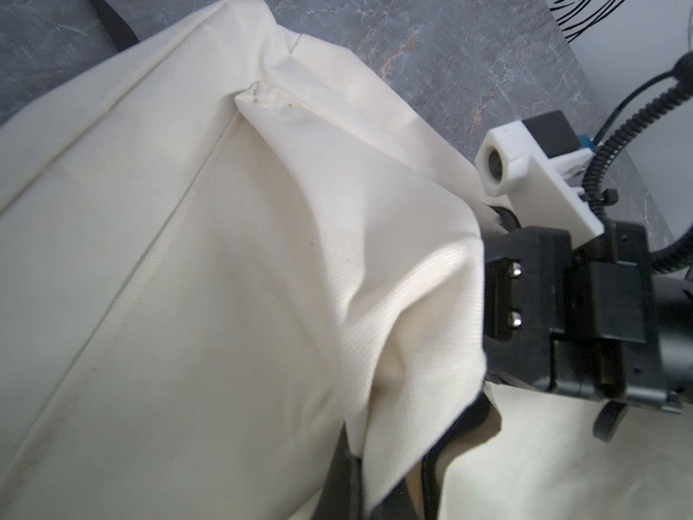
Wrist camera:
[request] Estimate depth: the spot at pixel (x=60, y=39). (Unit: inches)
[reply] Roughly 7.7 in.
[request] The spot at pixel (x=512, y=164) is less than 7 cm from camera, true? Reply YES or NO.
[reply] NO
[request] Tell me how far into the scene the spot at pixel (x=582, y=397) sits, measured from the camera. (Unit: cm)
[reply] That's 10.5 cm.
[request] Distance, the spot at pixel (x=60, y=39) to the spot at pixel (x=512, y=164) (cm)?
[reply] Roughly 28.5 cm in a straight line.
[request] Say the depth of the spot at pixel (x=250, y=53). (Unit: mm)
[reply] Maybe 192 mm.
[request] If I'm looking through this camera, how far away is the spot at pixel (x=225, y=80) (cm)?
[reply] It's roughly 18.3 cm from the lens.
